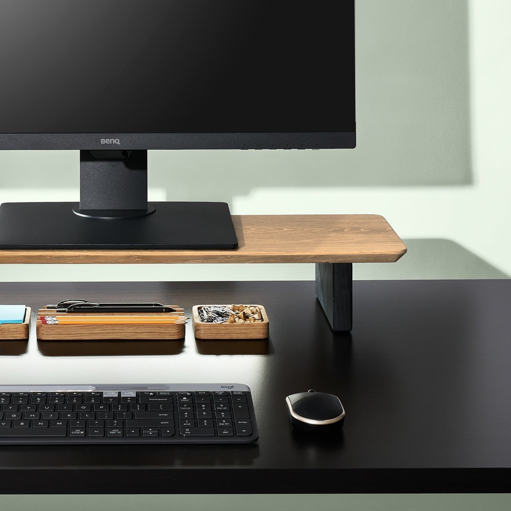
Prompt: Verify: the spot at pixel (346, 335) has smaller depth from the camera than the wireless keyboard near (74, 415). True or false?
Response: False

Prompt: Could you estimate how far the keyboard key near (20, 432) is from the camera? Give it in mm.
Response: Maybe 1337 mm.

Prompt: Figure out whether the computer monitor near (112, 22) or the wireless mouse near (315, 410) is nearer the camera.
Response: The wireless mouse is the nearer one.

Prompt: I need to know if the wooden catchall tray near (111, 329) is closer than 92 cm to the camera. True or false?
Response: False

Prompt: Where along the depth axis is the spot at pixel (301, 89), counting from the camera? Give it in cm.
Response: About 159.5 cm.

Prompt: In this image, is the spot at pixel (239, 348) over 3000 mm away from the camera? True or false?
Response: False

